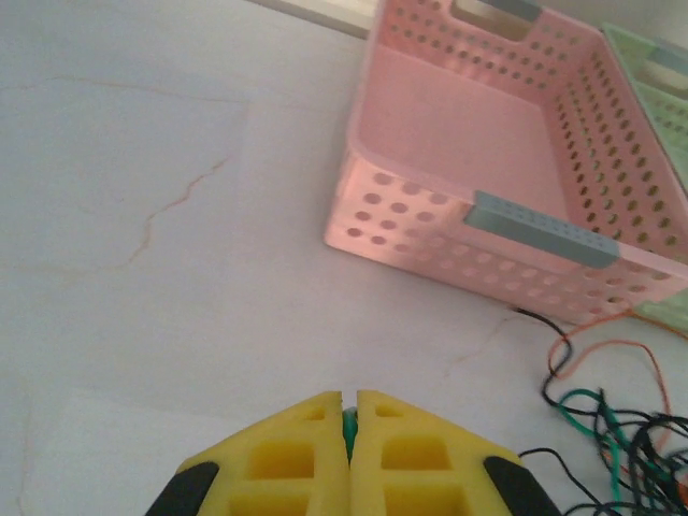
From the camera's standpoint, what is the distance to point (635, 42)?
40.2 centimetres

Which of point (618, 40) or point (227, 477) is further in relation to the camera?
point (618, 40)

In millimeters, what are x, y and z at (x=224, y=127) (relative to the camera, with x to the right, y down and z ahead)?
(-84, -91, 294)

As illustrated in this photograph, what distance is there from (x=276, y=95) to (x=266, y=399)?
9.31 inches

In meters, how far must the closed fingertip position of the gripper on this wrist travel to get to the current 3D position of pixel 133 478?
0.125

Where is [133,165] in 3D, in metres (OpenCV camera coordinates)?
(-0.128, -0.056, 0.254)

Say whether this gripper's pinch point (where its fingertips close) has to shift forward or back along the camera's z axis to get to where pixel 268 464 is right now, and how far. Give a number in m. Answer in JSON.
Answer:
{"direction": "back", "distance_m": 0.023}

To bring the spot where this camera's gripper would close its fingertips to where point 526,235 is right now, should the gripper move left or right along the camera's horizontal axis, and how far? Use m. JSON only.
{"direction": "right", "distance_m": 0.085}

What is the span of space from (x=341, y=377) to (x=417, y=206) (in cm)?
9.5

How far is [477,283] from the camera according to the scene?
10.20 inches

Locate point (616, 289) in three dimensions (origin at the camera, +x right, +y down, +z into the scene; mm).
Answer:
(154, 18, 237)

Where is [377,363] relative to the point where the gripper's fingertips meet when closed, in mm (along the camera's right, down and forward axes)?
(16, 22, 132)

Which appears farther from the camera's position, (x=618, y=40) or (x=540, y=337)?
(x=618, y=40)

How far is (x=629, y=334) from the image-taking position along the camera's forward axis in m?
0.292

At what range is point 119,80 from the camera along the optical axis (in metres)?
0.292

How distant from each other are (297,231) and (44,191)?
0.457ft

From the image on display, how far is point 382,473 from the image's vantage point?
0.061 meters

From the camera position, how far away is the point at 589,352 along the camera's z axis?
0.273m

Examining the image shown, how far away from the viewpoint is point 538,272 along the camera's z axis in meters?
0.238

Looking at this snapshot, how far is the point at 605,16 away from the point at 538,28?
0.310 feet

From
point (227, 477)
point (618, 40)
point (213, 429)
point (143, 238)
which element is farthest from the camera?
point (618, 40)

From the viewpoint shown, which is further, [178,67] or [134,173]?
[178,67]

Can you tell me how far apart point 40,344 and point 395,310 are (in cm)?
17.6

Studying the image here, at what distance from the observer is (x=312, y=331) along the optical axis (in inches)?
8.90

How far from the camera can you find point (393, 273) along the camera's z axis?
26.4 centimetres

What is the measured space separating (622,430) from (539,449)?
6.5cm

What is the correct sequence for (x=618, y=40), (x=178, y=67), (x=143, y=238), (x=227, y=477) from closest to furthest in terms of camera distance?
1. (x=227, y=477)
2. (x=143, y=238)
3. (x=178, y=67)
4. (x=618, y=40)
